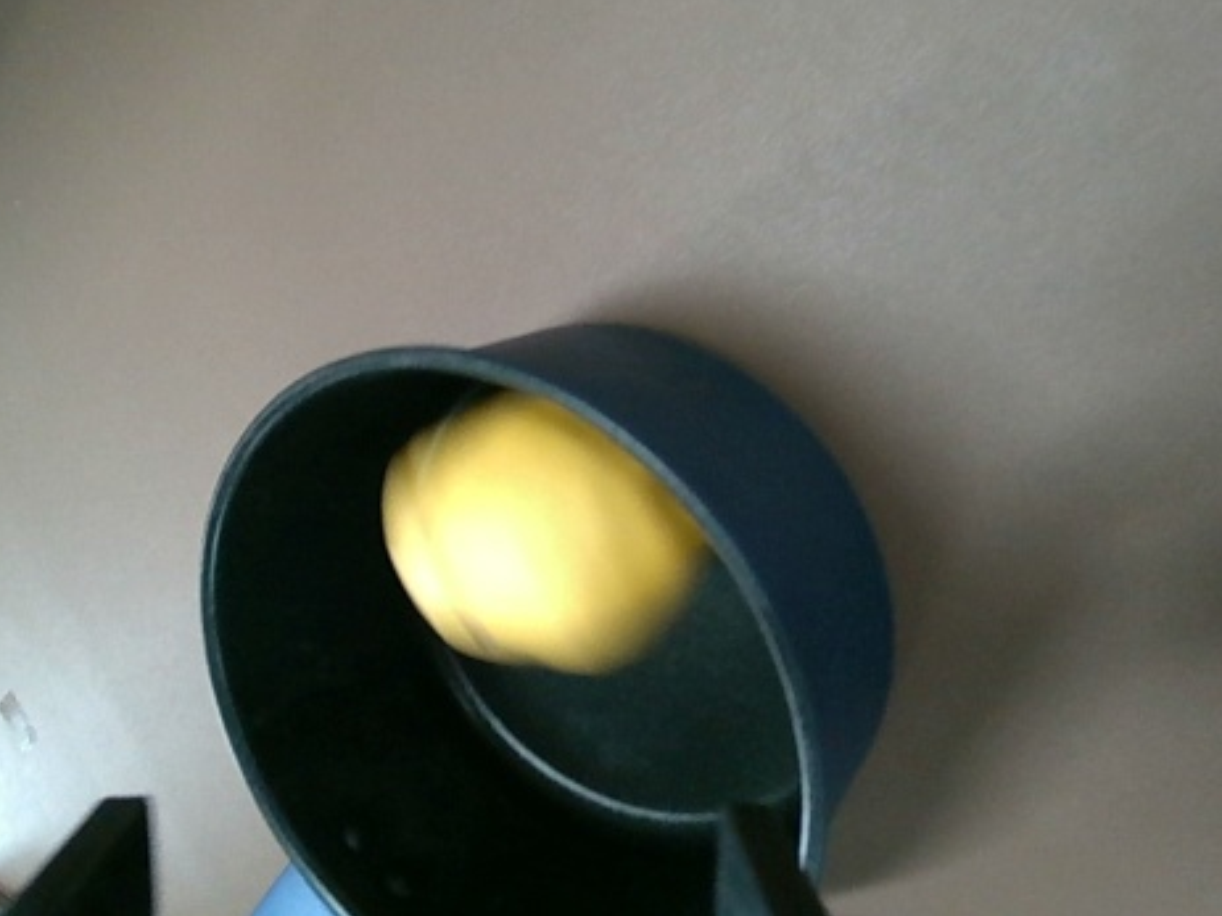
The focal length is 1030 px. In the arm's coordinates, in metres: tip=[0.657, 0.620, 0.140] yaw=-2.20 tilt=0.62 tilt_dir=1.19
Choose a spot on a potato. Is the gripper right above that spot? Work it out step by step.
Potato: pixel (542, 537)
Going straight down, the gripper lands at: (772, 560)
Offset right in the picture ~ -0.031 m
Offset up in the picture ~ 0.021 m
Picture right, in the arm's axes = (cos(yaw), sin(yaw)) = (cos(-2.20), sin(-2.20)) = (-0.589, -0.808)
Picture up, in the arm's axes = (-sin(yaw), cos(yaw)) = (0.808, -0.589)
Move = offset right * picture right + offset up * picture up = -0.031 * (-0.589, -0.808) + 0.021 * (0.808, -0.589) = (0.035, 0.013) m
New position = tip + move = (0.657, 0.620) + (0.035, 0.013) = (0.692, 0.633) m
Distance to move = sqrt(0.035**2 + 0.013**2) = 0.037 m
Lined up (within 0.02 m)? 0.037 >= 0.02, so no
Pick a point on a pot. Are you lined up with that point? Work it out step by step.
Pot: pixel (801, 547)
Going straight down, the gripper lands at: (772, 560)
Offset right in the picture ~ 0.023 m
Offset up in the picture ~ 0.023 m
Picture right, in the arm's axes = (cos(yaw), sin(yaw)) = (cos(-2.20), sin(-2.20)) = (-0.589, -0.808)
Picture up, in the arm's axes = (-sin(yaw), cos(yaw)) = (0.808, -0.589)
Move = offset right * picture right + offset up * picture up = 0.023 * (-0.589, -0.808) + 0.023 * (0.808, -0.589) = (0.005, -0.032) m
New position = tip + move = (0.657, 0.620) + (0.005, -0.032) = (0.662, 0.588) m
Distance to move = sqrt(0.005**2 + (-0.032)**2) = 0.032 m
Lined up (within 0.02 m)? 0.032 >= 0.02, so no
